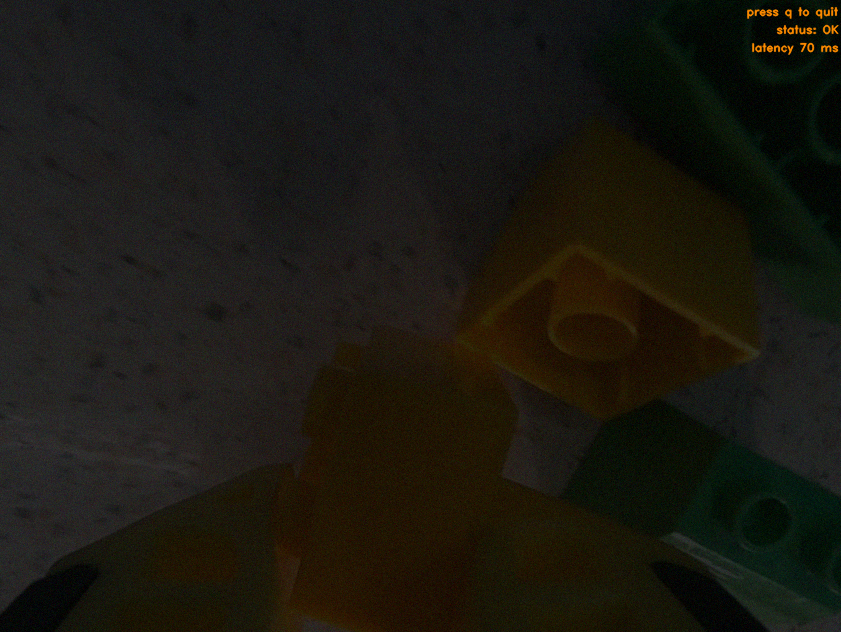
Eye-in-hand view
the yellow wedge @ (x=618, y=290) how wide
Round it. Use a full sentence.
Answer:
The physical width of the yellow wedge @ (x=618, y=290) comes out to 0.04 meters.
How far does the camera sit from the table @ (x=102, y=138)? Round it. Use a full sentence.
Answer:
Along the camera's viewing axis, the table @ (x=102, y=138) is 0.10 meters out.
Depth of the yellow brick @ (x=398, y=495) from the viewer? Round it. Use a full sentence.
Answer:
The picture puts the yellow brick @ (x=398, y=495) at a depth of 0.07 meters.
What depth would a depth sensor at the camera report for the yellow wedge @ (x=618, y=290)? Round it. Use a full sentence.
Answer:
The distance between the lens and the yellow wedge @ (x=618, y=290) is 0.09 meters.
